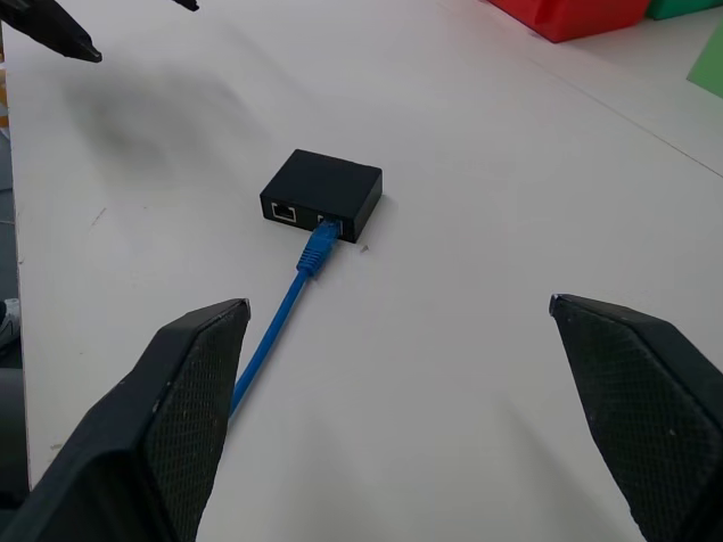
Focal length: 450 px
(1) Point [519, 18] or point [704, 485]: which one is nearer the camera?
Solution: Point [704, 485] is closer.
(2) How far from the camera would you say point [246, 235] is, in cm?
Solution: Close to 24.1 cm.
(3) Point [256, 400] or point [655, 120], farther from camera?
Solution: It would be point [655, 120].
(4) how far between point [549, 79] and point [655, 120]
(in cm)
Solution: Straight line: 8.4 cm.
